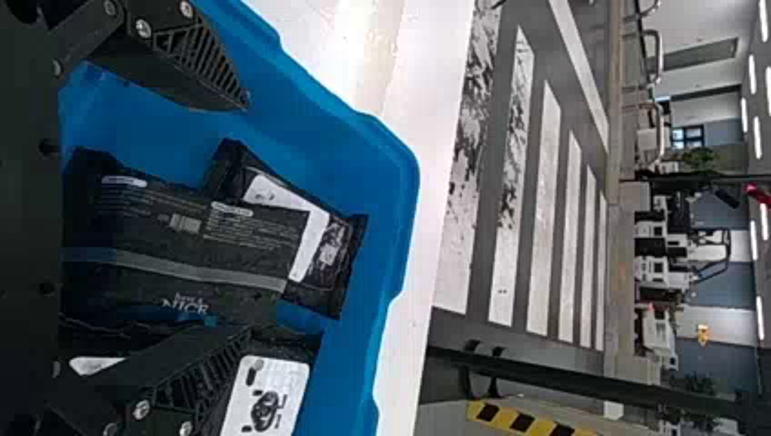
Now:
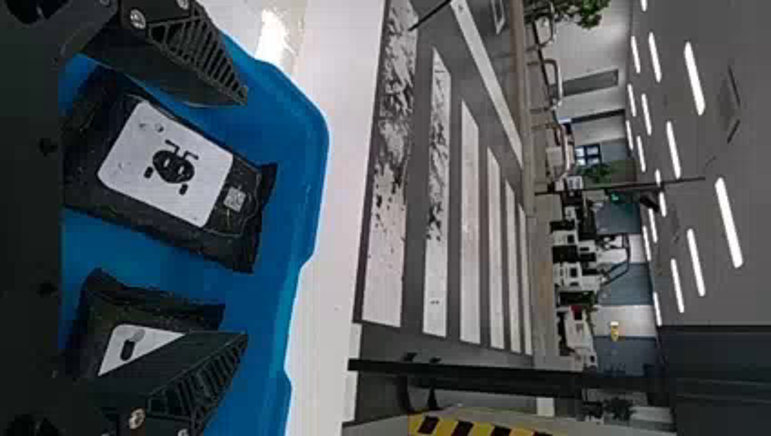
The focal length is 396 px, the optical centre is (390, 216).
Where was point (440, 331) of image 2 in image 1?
[506, 320]
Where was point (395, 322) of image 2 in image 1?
[461, 308]
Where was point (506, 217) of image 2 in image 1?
[585, 205]
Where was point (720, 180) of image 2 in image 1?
out of view
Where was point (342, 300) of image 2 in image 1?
[421, 315]
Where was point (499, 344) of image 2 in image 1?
[567, 337]
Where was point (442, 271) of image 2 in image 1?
[512, 260]
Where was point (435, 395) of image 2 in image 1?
[497, 384]
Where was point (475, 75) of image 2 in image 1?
[562, 52]
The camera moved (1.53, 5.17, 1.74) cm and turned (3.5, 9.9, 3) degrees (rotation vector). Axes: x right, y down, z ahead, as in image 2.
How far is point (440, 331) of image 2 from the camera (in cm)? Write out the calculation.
In image 1: (506, 320)
Lens distortion: small
With the camera's turn undone = (506, 320) rotated by (-3.5, -9.9, -3) degrees = (442, 338)
Parallax in y = 338 − 331 = 7 px, too small to triangulate
Estimated depth ≈ 260.0 cm
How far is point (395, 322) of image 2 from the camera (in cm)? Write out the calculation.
In image 1: (461, 308)
Lens distortion: small
With the camera's turn undone = (461, 308) rotated by (-3.5, -9.9, -3) degrees = (398, 330)
Parallax in y = 330 − 322 = 8 px, too small to triangulate
Estimated depth ≈ 208.0 cm
